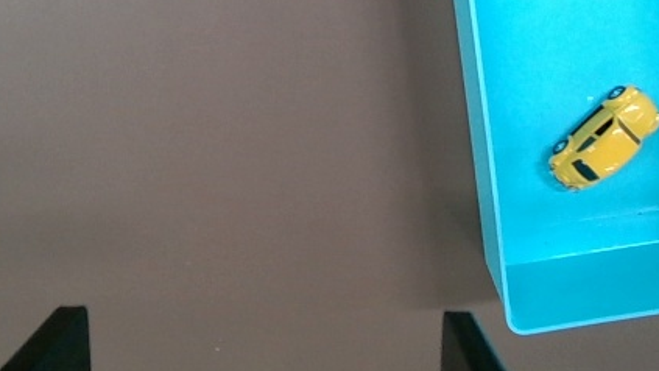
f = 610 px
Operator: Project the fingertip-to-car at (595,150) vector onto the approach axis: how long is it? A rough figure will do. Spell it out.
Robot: thirty-five centimetres
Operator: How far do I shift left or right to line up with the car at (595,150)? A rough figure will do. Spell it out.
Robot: twenty-six centimetres right
